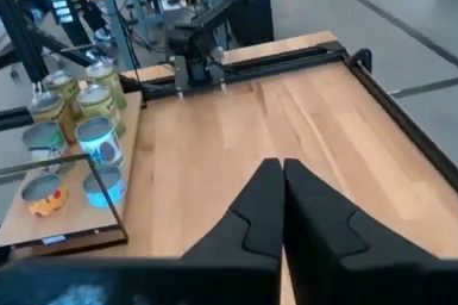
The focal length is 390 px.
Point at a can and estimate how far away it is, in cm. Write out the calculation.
Pixel: (96, 137)
Endpoints: (91, 120), (107, 166)
Apparent size = sqrt((107 - 91)**2 + (166 - 120)**2) = 49 px
Physical size ~ 8.5 cm
Depth = focal length * physical size / apparent size = 390 * 8.5 / 49 = 67.7 cm
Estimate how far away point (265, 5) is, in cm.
288.7
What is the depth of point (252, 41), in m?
3.008
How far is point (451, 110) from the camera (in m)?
2.099
